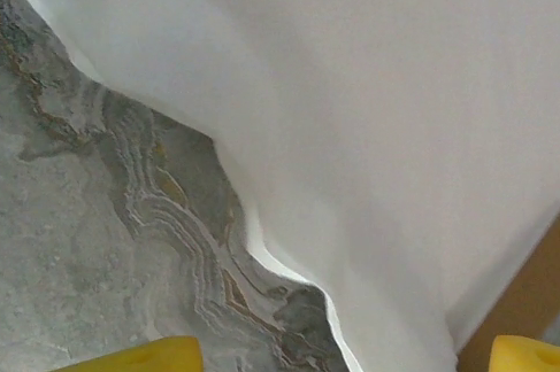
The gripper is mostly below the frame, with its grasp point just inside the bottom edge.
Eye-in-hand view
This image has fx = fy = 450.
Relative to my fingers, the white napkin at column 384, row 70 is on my right.
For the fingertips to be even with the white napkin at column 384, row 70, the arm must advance 91 millimeters.
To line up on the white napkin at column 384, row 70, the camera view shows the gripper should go up.
